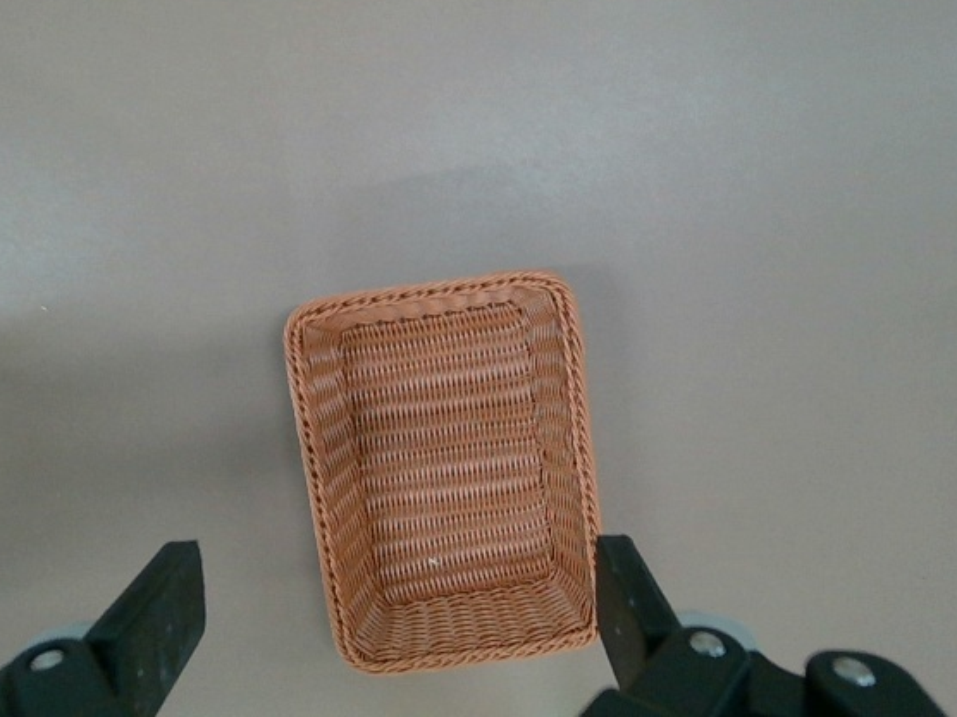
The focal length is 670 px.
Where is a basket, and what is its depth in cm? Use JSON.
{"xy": [438, 394], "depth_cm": 60.6}
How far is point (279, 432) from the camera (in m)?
0.618
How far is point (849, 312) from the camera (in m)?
0.600
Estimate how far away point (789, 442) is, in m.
0.616
